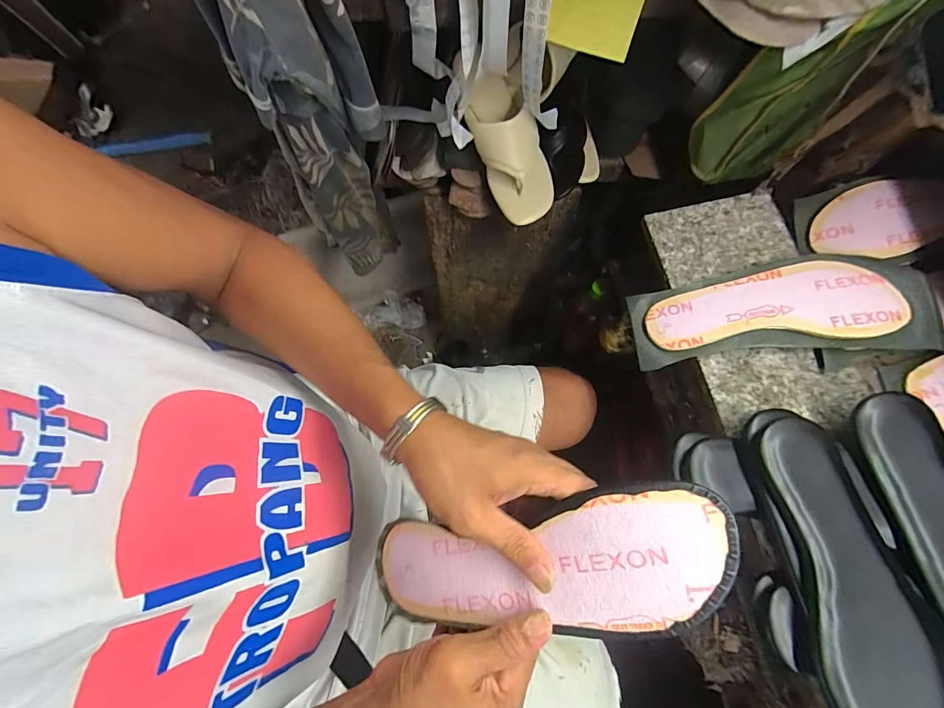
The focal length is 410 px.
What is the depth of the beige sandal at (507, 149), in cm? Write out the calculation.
Edge pixels: (482, 75), (535, 222)
Physical size ≈ 21.0 cm
Apparent size = √((535 - 482)² + (222 - 75)²) = 156 px
Depth = focal length · physical size / apparent size = 410 · 21.0 / 156 = 55.2 cm
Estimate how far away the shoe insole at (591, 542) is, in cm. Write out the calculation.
Edge pixels: (377, 567), (741, 553)
Physical size ≈ 25.2 cm
Apparent size = √((741 - 377)² + (567 - 553)²) = 364 px
Depth = focal length · physical size / apparent size = 410 · 25.2 / 364 = 28.4 cm
